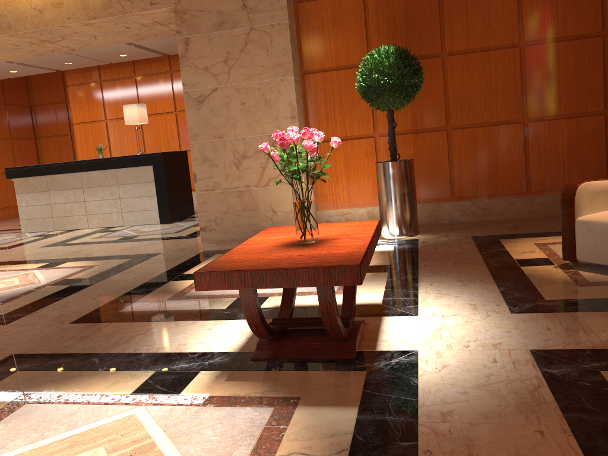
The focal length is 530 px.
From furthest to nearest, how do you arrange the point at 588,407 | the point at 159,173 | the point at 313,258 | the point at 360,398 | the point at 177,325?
the point at 159,173 → the point at 177,325 → the point at 313,258 → the point at 360,398 → the point at 588,407

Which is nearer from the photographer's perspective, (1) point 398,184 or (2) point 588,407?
(2) point 588,407

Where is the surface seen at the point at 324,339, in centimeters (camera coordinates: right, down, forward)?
(10, 67, 267)

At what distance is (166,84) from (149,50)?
132 centimetres

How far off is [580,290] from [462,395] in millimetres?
1572

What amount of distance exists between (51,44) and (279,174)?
388cm

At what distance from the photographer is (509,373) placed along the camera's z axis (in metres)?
2.21

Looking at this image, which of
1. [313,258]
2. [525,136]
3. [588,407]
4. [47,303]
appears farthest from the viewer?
[525,136]

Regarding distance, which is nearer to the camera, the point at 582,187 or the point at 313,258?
the point at 313,258

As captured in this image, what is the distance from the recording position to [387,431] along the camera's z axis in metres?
1.86

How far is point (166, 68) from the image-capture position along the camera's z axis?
10541mm

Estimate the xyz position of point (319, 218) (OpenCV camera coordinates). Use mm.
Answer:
(182, 142, 6328)

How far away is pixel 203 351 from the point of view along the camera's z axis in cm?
279

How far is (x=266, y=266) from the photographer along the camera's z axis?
88.4 inches

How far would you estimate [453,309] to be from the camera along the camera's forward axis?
307cm

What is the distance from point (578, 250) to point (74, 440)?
3.27 metres

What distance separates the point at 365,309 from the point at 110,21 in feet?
16.5

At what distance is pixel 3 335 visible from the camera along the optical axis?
11.2 feet

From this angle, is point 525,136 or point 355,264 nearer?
point 355,264

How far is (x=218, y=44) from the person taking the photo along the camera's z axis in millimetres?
5934

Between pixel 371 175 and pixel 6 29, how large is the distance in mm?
4810

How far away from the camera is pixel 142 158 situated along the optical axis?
836 centimetres

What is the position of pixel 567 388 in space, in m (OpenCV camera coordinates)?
(1.02, 0.70, 2.04)
